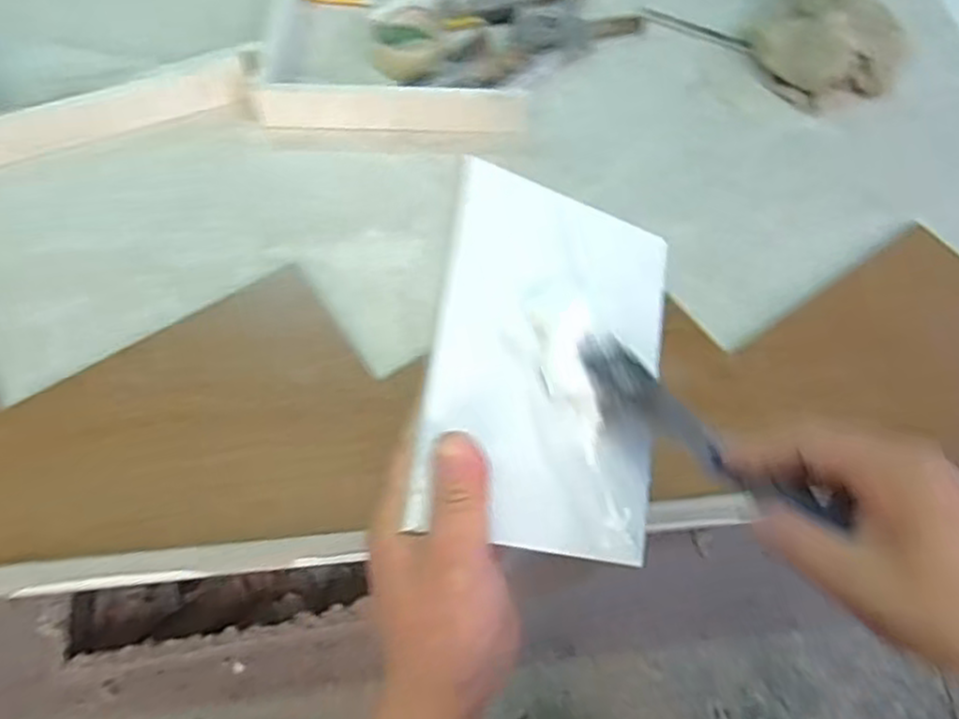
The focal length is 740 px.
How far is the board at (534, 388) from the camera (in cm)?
38.0
